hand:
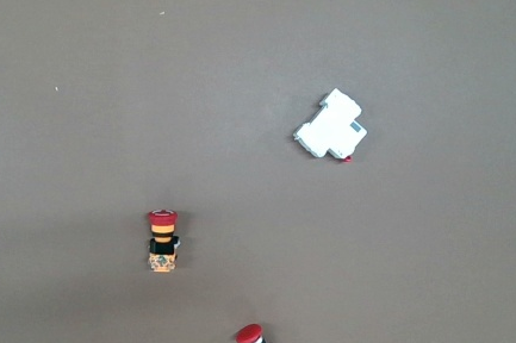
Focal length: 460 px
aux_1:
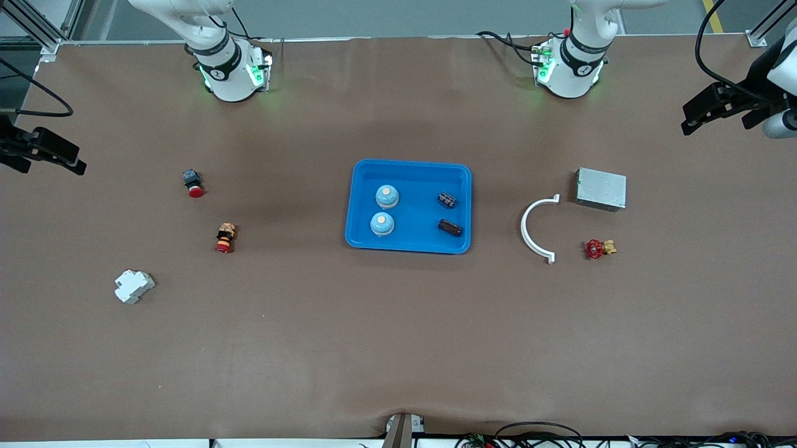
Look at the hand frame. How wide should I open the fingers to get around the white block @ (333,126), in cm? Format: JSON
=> {"answer_cm": 8.2}
